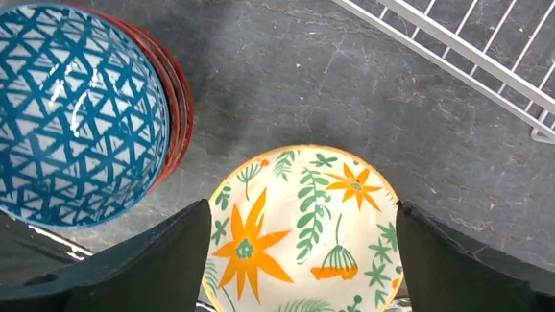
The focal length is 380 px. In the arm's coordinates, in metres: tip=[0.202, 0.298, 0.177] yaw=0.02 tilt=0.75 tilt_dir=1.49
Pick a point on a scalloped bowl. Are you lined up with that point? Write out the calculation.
Scalloped bowl: at (84, 110)
Going straight down, the gripper lands at: (290, 178)
Offset right in the image ≈ -0.131 m
Offset up in the image ≈ 0.042 m
Image right, in the arm's axes = (cos(yaw), sin(yaw)) = (cos(0.02), sin(0.02)) = (1.000, 0.020)
Image up, in the arm's axes = (-sin(yaw), cos(yaw)) = (-0.020, 1.000)
Move = offset right × image right + offset up × image up = -0.131 × (1.000, 0.020) + 0.042 × (-0.020, 1.000) = (-0.132, 0.039) m
New position = tip + move = (0.202, 0.298) + (-0.132, 0.039) = (0.070, 0.337) m
Length of the move = √((-0.132)² + 0.039²) = 0.138 m
Lined up (within 0.02 m)? 0.138 ≥ 0.02, so no
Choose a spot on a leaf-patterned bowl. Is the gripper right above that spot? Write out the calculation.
Leaf-patterned bowl: at (303, 271)
Going straight down, the gripper lands at: (290, 178)
Offset right in the image ≈ 0.009 m
Offset up in the image ≈ -0.067 m
Image right, in the arm's axes = (cos(yaw), sin(yaw)) = (cos(0.02), sin(0.02)) = (1.000, 0.020)
Image up, in the arm's axes = (-sin(yaw), cos(yaw)) = (-0.020, 1.000)
Move = offset right × image right + offset up × image up = 0.009 × (1.000, 0.020) + (-0.067) × (-0.020, 1.000) = (0.010, -0.067) m
New position = tip + move = (0.202, 0.298) + (0.010, -0.067) = (0.212, 0.231) m
Length of the move = √(0.010² + (-0.067)²) = 0.068 m
Lined up (within 0.02 m)? 0.068 ≥ 0.02, so no
